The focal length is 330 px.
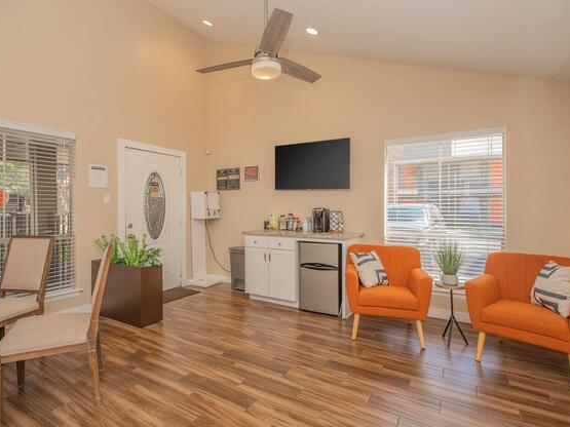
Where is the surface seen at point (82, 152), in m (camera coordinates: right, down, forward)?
(-2.48, -0.75, 3.93)

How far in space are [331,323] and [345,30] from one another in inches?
124

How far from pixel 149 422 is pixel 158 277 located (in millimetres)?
1918

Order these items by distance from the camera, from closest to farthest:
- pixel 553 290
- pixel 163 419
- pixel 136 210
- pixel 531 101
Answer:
pixel 163 419 < pixel 553 290 < pixel 531 101 < pixel 136 210

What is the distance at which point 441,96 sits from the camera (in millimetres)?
3812

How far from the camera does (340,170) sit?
4.38 meters

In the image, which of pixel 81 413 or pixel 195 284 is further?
pixel 195 284

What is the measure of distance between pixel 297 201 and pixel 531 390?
3298 millimetres

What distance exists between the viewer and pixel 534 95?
3.36 m

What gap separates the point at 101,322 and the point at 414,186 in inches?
157

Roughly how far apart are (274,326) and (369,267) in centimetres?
122

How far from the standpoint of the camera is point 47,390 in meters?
2.31

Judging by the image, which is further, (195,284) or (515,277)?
(195,284)

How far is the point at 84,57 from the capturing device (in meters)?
3.89

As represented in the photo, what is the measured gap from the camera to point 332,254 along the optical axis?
154 inches

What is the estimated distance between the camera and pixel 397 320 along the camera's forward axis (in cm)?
381

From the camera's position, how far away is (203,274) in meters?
5.72

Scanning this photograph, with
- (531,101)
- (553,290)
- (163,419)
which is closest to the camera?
(163,419)

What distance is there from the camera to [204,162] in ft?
19.0

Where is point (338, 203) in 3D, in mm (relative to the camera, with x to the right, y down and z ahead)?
(736, -136, 4513)

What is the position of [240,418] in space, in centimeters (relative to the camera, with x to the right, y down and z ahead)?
(-28, 129, 204)

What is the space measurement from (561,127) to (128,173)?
5053 millimetres

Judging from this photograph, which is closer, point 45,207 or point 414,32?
point 414,32
